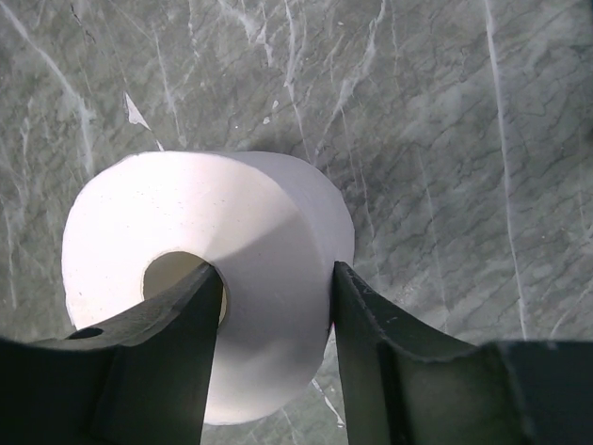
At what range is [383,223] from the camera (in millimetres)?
216

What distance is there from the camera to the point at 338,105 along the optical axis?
0.209 meters

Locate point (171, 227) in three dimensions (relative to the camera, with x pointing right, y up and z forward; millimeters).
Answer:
(-45, -2, 133)

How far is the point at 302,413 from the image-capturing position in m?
0.252

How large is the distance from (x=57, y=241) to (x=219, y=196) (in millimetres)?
214

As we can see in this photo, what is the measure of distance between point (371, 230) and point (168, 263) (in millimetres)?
122

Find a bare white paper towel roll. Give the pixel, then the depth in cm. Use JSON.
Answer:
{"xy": [239, 223], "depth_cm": 12.7}

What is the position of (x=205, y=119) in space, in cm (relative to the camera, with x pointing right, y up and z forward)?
(-5.7, 6.5, 22.9)

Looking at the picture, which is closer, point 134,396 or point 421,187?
point 134,396

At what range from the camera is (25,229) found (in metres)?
0.280

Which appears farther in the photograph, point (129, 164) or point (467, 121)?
point (467, 121)

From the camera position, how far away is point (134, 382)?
0.063m

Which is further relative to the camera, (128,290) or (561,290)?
(561,290)

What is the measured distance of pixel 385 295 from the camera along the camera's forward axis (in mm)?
223

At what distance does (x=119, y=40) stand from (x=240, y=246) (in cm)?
18.8

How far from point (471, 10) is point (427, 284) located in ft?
0.483

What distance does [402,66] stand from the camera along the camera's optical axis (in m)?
0.198

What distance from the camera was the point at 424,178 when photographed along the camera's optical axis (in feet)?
0.675
